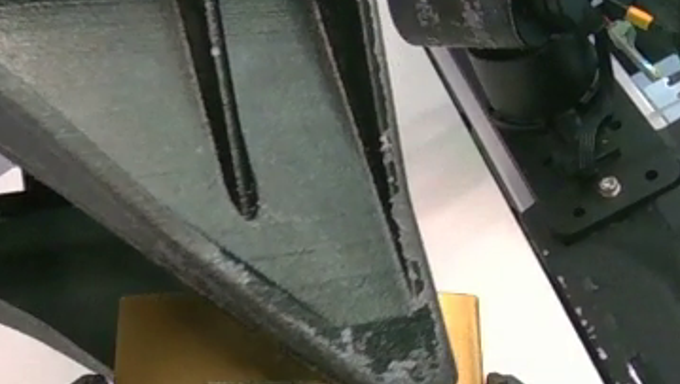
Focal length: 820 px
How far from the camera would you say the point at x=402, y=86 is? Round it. roughly 22 in
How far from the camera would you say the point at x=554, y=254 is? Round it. roughly 17 in
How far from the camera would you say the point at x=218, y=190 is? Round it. roughly 4 in
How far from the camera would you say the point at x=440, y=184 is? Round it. roughly 20 in
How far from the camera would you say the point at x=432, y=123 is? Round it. roughly 21 in
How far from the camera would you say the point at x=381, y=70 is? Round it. roughly 5 in
